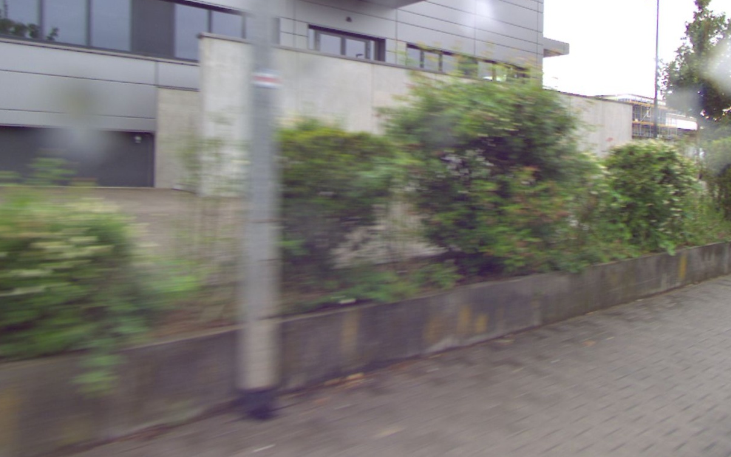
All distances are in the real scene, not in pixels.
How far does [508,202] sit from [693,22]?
12.9m

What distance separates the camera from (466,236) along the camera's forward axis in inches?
181

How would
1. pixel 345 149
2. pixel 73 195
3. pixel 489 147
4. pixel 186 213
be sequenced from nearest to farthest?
pixel 73 195, pixel 186 213, pixel 345 149, pixel 489 147

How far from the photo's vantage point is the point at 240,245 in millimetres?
4165

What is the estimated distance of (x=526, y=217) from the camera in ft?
18.1

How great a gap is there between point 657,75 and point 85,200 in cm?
1542

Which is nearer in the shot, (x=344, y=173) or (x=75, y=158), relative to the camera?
(x=75, y=158)

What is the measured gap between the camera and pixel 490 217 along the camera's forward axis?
176 inches

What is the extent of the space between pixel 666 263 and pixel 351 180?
15.0ft

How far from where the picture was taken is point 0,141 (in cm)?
1309

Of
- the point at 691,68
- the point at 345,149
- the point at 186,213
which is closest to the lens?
the point at 186,213

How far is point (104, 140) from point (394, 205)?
39.5 ft

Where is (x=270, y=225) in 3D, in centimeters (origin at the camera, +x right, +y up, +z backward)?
(-51, 2, -327)

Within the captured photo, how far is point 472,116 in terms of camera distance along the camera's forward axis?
4.46 meters

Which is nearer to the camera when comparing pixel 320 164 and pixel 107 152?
pixel 320 164

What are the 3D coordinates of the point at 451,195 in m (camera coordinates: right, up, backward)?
(0.67, 0.25, -4.68)

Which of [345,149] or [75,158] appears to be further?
[345,149]

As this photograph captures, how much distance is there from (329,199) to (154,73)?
1257cm

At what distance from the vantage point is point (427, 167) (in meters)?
5.00

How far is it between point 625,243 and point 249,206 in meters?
4.57

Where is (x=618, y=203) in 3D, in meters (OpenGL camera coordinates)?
(2.68, 0.25, -6.32)

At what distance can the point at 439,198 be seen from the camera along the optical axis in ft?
15.7

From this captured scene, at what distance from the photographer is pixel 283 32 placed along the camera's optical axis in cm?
318
